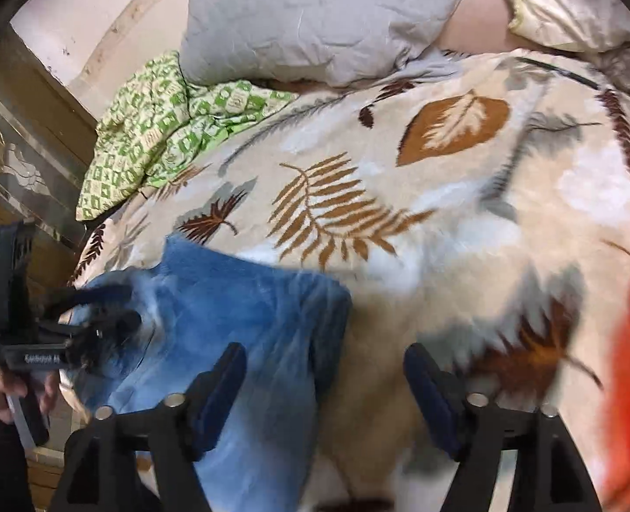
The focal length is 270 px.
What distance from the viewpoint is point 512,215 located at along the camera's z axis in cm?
12.8

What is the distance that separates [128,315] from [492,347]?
0.846ft

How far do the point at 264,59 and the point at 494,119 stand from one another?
1.192 feet

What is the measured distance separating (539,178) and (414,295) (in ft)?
0.445

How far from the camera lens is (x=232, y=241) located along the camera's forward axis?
0.932ft

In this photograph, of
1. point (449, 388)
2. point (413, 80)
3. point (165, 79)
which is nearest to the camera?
point (449, 388)

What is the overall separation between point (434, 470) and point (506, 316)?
9.6 cm

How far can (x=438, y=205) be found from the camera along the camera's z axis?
197 millimetres

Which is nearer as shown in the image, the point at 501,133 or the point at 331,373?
the point at 331,373

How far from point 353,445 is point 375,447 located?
0.013 metres

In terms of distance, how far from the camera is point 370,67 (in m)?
0.315

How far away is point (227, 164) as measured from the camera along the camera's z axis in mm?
398

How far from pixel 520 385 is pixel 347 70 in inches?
16.45

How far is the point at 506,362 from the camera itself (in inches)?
4.64

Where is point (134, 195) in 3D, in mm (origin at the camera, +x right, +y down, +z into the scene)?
(-414, -144, 506)

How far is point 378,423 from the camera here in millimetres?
132

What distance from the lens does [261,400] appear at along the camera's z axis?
0.449 feet

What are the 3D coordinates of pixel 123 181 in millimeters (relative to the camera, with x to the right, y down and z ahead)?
(-448, -182, 497)

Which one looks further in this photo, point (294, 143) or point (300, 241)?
point (294, 143)

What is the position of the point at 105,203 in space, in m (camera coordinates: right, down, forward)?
(-0.545, -0.147, 0.536)

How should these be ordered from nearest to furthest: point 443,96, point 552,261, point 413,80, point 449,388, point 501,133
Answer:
point 449,388 < point 552,261 < point 501,133 < point 443,96 < point 413,80

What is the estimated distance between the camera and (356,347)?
0.546 feet

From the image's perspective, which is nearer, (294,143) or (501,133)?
(501,133)
